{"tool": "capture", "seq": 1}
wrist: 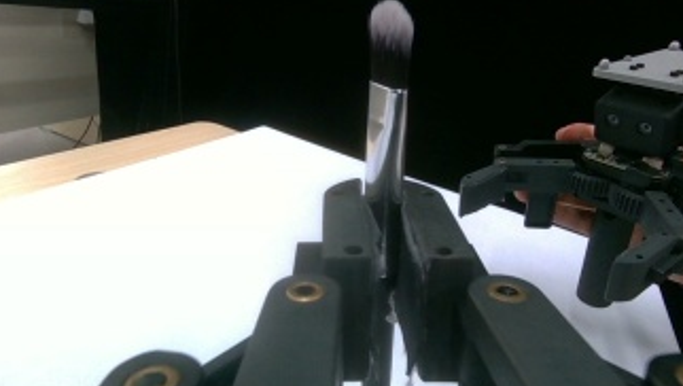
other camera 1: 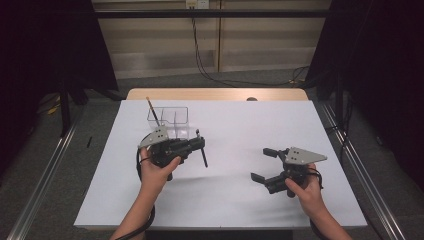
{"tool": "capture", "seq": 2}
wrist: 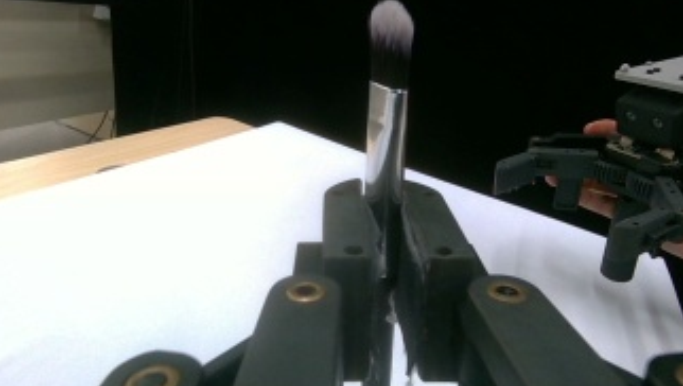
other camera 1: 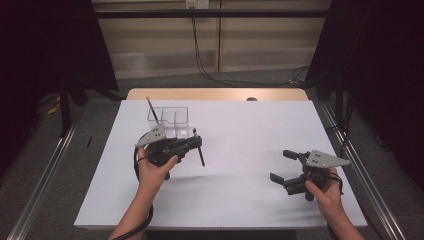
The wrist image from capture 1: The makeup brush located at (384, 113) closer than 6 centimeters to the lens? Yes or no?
no
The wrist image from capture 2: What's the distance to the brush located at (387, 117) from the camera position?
It's 8.8 centimeters away.
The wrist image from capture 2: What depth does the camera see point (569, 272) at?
The camera is 42.3 centimeters from point (569, 272).
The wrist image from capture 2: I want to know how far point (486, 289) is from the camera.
Close to 7.1 centimeters.
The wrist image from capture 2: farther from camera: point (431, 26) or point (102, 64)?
It would be point (102, 64).
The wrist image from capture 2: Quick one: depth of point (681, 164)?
About 30.2 centimeters from the camera.
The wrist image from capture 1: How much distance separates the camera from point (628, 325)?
Point (628, 325) sits about 36.8 centimeters away.
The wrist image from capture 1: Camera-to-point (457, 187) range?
Roughly 122.6 centimeters.
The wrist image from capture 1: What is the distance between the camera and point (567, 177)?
Roughly 28.9 centimeters.
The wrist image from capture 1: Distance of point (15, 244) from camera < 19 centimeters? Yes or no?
no
